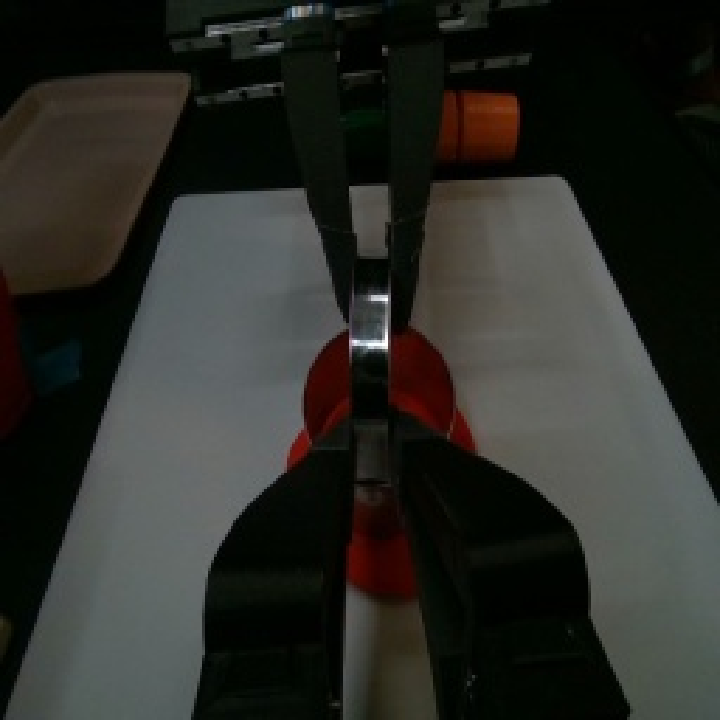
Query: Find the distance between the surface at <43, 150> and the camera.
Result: 0.343 m
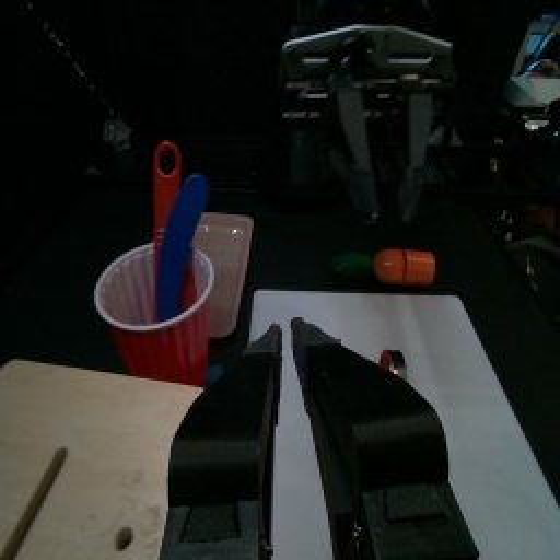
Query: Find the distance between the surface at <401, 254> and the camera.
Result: 0.443 m
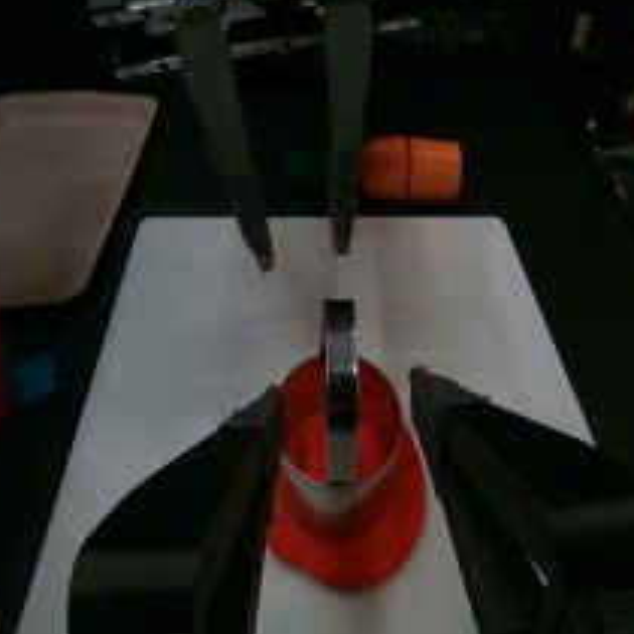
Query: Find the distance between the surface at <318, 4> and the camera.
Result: 0.197 m
